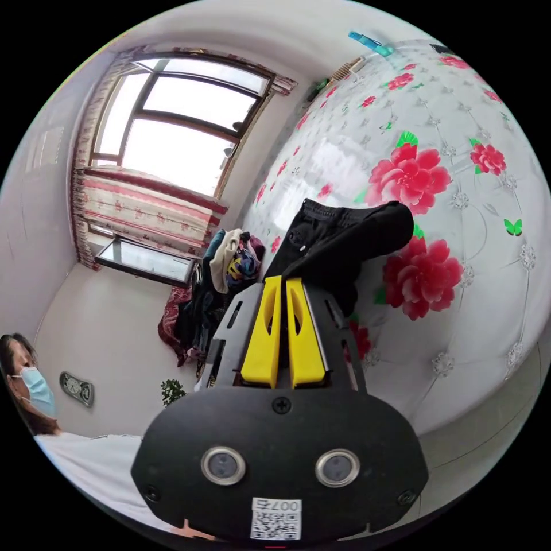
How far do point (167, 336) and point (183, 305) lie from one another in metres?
1.03

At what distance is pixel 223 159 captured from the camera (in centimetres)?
162.0

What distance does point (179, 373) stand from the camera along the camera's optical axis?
62.95 inches

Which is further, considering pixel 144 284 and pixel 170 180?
pixel 144 284

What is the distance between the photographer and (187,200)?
1.60 metres

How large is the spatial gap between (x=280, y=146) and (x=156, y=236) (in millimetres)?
1833

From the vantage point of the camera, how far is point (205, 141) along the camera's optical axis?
1400mm

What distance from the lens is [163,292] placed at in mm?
2209

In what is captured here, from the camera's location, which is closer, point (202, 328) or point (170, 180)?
point (202, 328)

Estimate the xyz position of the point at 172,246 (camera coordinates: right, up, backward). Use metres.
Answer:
(-1.382, 0.440, -1.866)

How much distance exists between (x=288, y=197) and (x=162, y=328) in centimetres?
216.4

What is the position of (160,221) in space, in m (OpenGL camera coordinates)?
(-1.486, 0.744, -1.690)

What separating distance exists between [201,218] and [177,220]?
33.1 cm

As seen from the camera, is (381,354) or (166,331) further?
(166,331)

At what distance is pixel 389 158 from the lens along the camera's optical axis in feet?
0.89

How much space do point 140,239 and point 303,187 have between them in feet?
7.20

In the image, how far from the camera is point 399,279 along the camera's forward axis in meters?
0.23

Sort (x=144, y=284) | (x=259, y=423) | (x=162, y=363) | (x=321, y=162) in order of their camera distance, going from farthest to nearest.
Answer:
(x=144, y=284)
(x=162, y=363)
(x=321, y=162)
(x=259, y=423)

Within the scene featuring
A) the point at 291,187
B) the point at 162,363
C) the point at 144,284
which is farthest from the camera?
the point at 144,284

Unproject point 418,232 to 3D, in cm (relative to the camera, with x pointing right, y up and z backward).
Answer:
(24.7, 8.1, -20.8)

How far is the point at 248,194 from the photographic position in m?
1.75

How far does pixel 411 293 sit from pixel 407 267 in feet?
0.15

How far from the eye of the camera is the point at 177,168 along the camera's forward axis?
151.1cm
